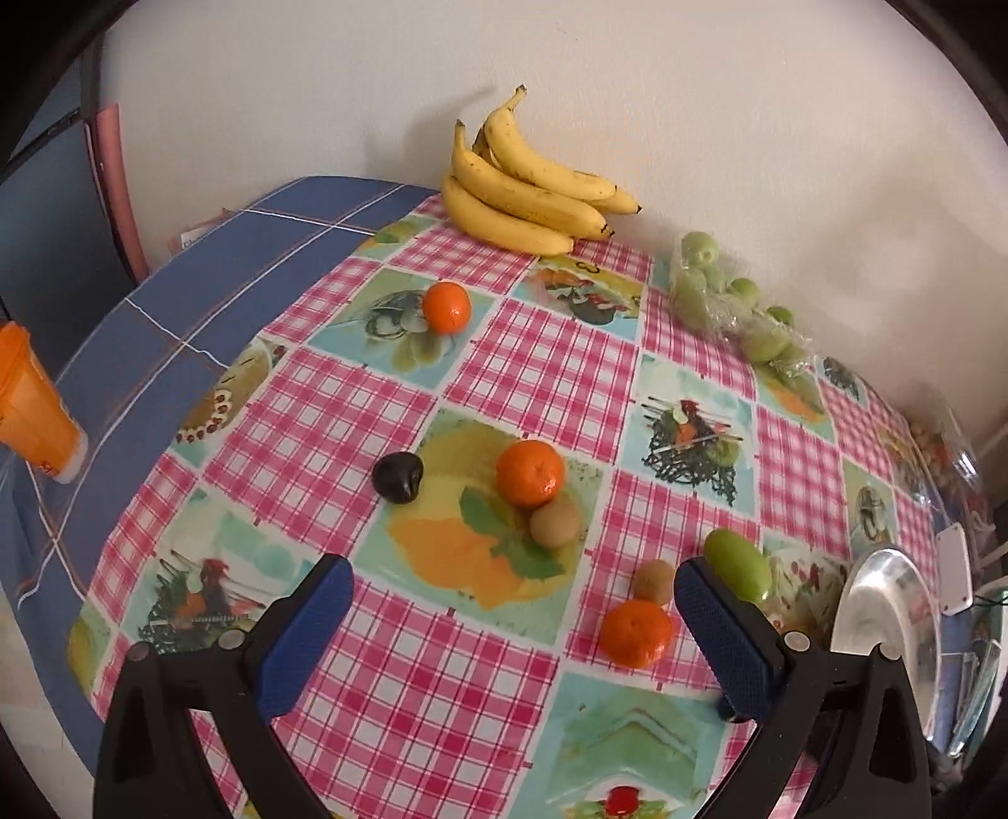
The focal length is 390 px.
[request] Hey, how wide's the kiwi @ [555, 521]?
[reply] 1.2 inches
